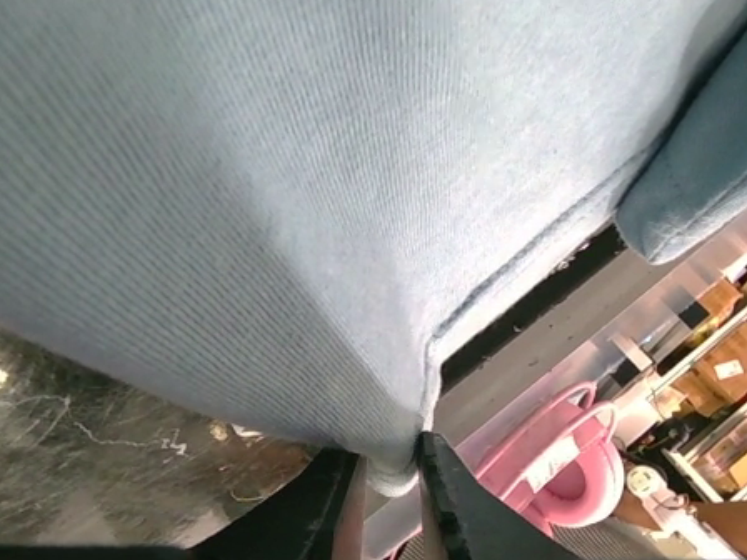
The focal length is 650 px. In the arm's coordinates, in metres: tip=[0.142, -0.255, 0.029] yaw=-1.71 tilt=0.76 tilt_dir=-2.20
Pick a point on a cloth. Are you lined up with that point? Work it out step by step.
Cloth: pixel (250, 182)
Where the gripper would land if it went straight down: (391, 440)
Error right in the picture ≈ -0.007 m
Error up in the picture ≈ 0.087 m
Picture right, in the arm's axes = (cos(yaw), sin(yaw)) = (cos(-1.71), sin(-1.71)) = (-0.139, -0.990)
Picture up, in the arm's axes = (-sin(yaw), cos(yaw)) = (0.990, -0.139)
Move = error right × picture right + error up × picture up = -0.007 × (-0.139, -0.990) + 0.087 × (0.990, -0.139) = (0.087, -0.005) m
Goal = tip + move = (0.142, -0.255) + (0.087, -0.005) = (0.229, -0.260) m
Length of the move = √(0.087² + (-0.005)²) = 0.087 m
Lined up (within 0.02 m)? 0.087 ≥ 0.02, so no
